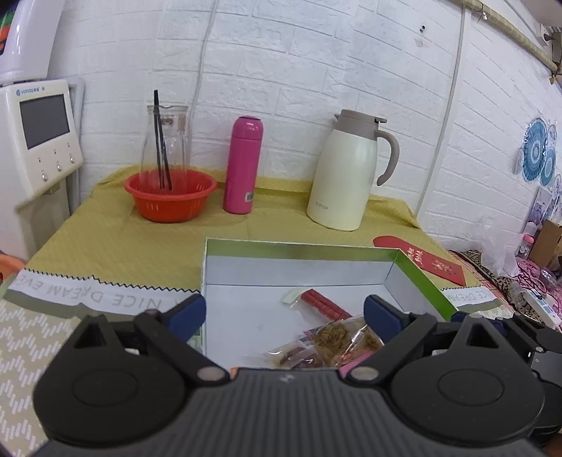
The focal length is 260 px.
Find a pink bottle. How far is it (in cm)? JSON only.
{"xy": [244, 141], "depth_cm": 48.3}
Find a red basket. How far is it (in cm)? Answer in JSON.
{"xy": [155, 207], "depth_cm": 41.3}
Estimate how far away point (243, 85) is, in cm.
50.4
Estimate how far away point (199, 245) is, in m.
0.41
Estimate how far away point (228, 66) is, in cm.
47.4
